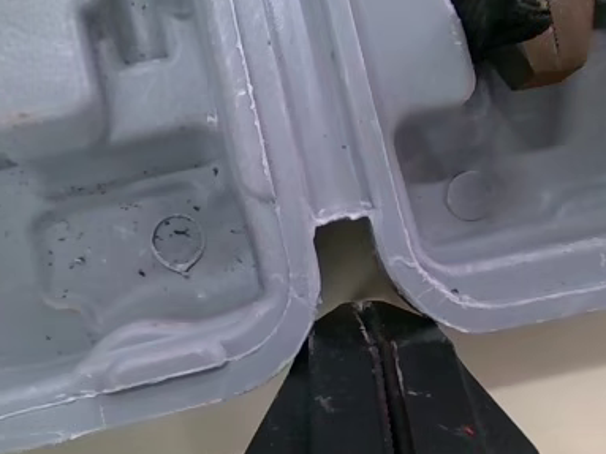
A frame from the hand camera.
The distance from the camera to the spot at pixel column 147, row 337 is 0.084 metres.
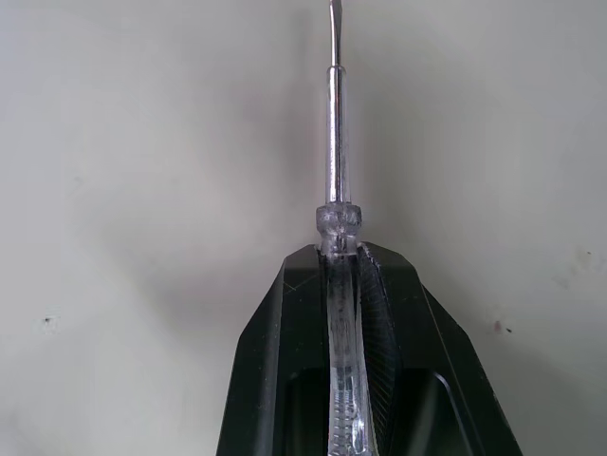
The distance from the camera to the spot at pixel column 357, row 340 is 0.089 metres.
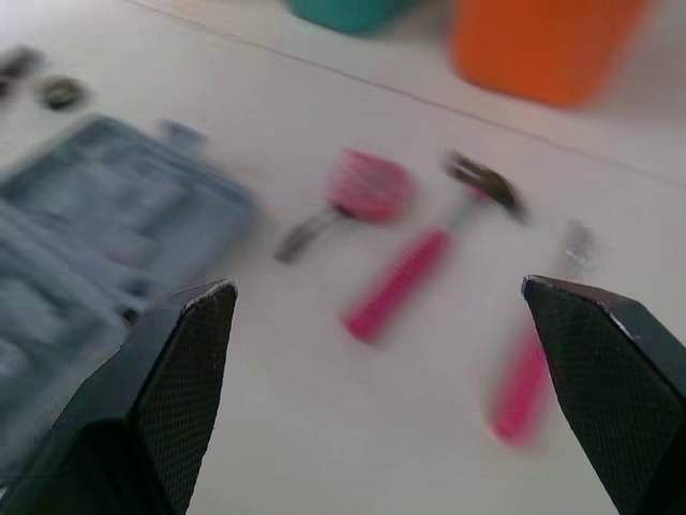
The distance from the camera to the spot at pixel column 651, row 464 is 0.061 metres.
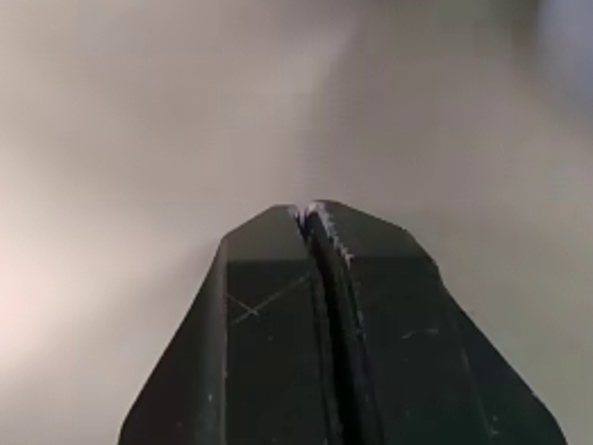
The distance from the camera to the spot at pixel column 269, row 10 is 0.109 metres.
